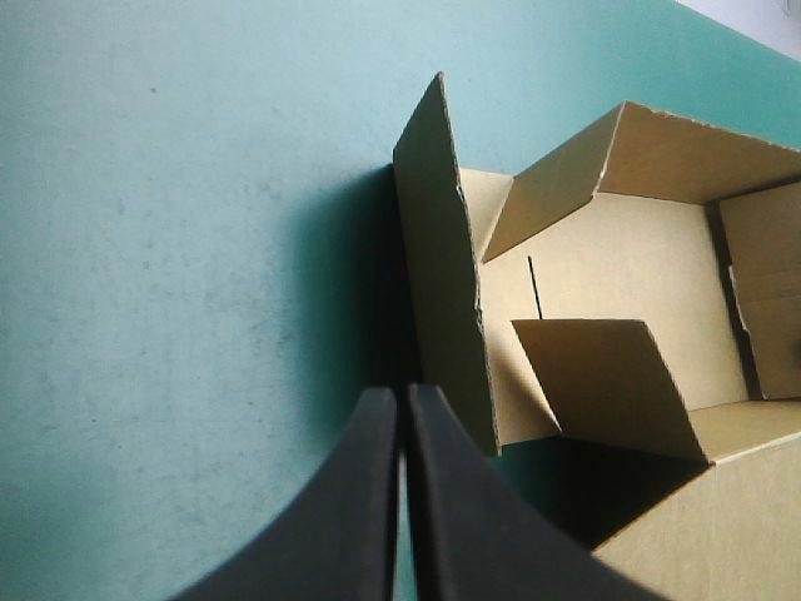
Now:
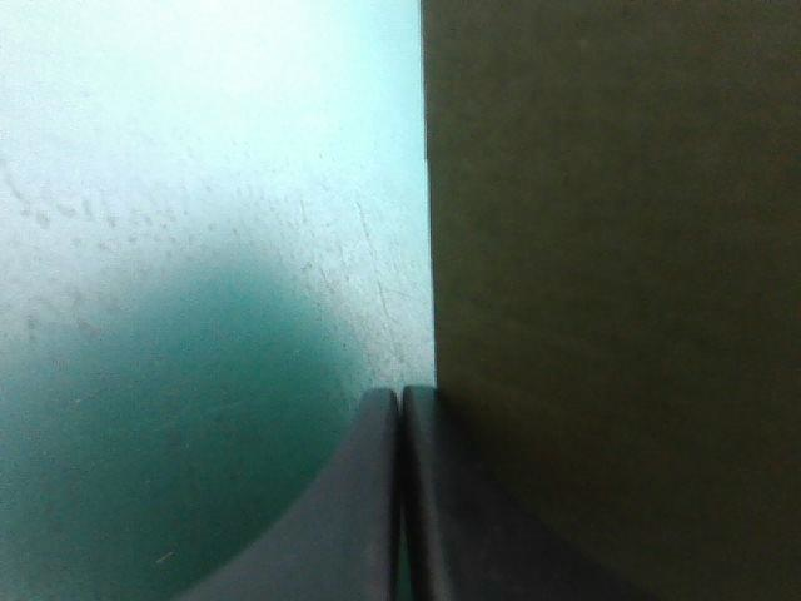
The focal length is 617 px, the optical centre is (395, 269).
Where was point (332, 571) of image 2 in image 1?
on the gripper
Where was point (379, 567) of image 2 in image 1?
on the gripper
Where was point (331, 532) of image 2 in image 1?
on the gripper
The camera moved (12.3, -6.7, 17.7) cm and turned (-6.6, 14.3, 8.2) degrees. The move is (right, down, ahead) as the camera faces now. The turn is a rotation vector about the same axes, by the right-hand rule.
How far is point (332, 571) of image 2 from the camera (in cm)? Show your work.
Match in image 1: it moves with the camera, so can't triangulate
Estimated depth ≈ 6.3 cm
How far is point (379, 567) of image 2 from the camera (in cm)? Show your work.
Match in image 1: it moves with the camera, so can't triangulate
Estimated depth ≈ 6.4 cm
